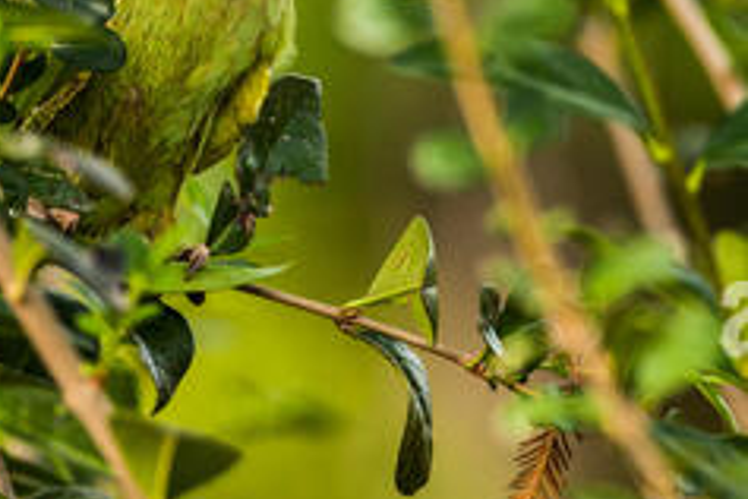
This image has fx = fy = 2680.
- Identify whichever of the green leaf located at [415, 412] and the thin branch located at [17, 295] lies farther from the camera.
- the green leaf
